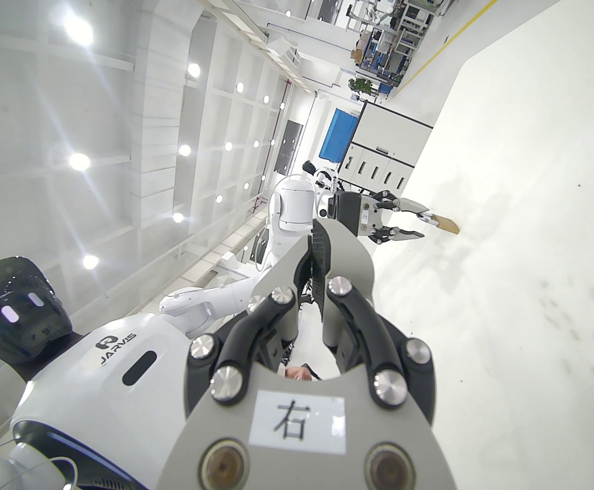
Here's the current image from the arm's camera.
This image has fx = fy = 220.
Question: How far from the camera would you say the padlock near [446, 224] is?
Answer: 1.1 ft

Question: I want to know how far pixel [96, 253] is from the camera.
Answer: 9.9 ft

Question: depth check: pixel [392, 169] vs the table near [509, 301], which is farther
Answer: pixel [392, 169]

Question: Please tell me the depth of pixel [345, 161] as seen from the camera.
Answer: 7.1 ft

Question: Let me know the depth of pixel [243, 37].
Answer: 12.3 ft

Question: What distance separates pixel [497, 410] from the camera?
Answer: 0.6 ft

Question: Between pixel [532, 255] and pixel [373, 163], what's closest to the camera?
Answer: pixel [532, 255]

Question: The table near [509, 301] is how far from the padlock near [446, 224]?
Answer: 0.5 ft

